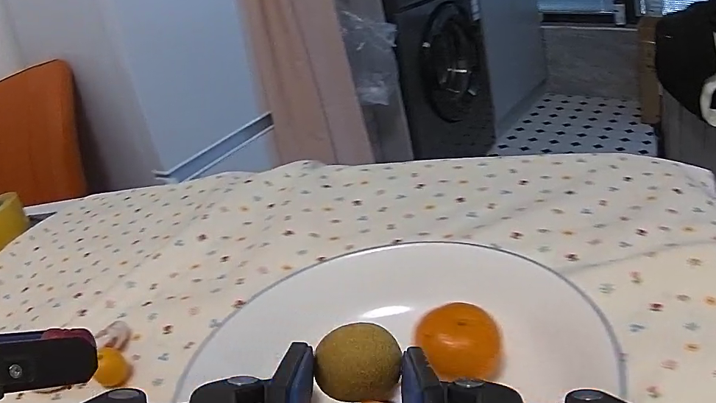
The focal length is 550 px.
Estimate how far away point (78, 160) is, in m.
1.040
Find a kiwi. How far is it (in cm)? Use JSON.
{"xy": [358, 359], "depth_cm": 13.1}
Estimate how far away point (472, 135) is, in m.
2.031
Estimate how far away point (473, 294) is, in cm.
29.1
